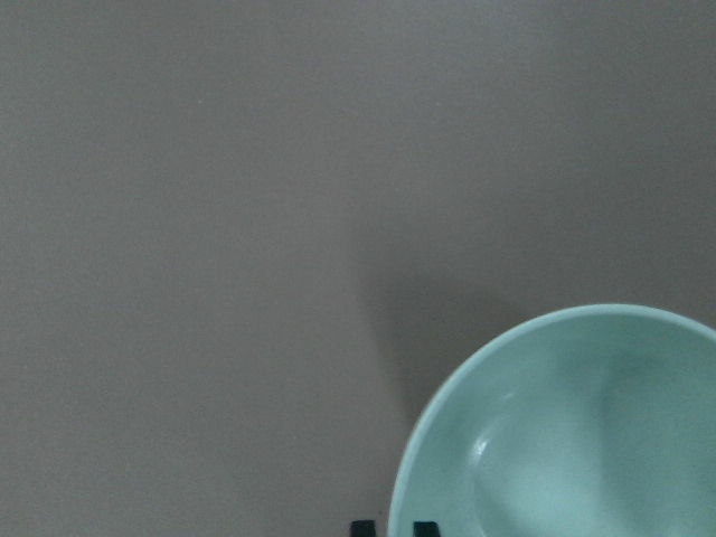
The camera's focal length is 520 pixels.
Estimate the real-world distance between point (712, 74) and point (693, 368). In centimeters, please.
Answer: It comes to 13.7 centimeters.
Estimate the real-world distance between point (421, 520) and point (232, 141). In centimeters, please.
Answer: It comes to 15.9 centimeters.
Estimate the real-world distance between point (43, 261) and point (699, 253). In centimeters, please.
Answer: It comes to 26.5 centimeters.
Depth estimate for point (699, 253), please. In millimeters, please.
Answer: Roughly 219 millimeters.
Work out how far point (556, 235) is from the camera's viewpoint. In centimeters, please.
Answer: It's about 21.5 centimeters away.
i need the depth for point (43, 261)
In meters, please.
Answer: 0.197 meters from the camera.
